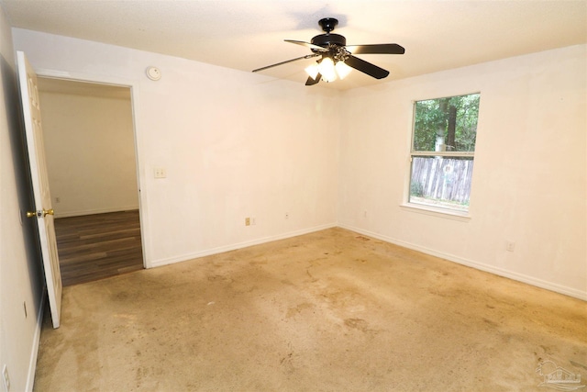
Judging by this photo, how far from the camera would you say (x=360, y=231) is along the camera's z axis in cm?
469

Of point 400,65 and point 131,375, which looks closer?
point 131,375

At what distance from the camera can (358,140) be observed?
180 inches

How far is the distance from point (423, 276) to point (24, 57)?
12.8ft

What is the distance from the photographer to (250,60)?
3.17m

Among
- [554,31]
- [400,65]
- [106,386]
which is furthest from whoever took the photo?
[400,65]

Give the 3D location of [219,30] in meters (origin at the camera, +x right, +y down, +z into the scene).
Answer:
(-0.62, -1.38, 2.39)

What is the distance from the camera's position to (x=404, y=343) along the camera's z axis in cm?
204

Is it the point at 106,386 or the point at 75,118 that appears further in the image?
the point at 75,118

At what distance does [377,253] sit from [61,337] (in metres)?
3.30

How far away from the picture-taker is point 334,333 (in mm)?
2145

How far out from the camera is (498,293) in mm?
2797

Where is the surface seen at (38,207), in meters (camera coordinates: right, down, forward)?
(-1.77, 0.08, 1.97)

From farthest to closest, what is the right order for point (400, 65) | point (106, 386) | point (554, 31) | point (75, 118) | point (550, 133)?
point (75, 118)
point (400, 65)
point (550, 133)
point (554, 31)
point (106, 386)

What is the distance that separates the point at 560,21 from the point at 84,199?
24.1 feet

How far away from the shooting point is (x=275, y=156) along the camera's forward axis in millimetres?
4141

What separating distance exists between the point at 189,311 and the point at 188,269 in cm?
90

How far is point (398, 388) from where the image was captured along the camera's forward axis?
1659 millimetres

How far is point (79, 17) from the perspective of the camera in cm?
220

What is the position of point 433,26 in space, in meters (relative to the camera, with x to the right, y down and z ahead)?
(1.10, -1.34, 2.24)

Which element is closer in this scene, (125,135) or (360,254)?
(360,254)

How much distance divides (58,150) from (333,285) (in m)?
5.77

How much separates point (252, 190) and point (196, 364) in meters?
2.45
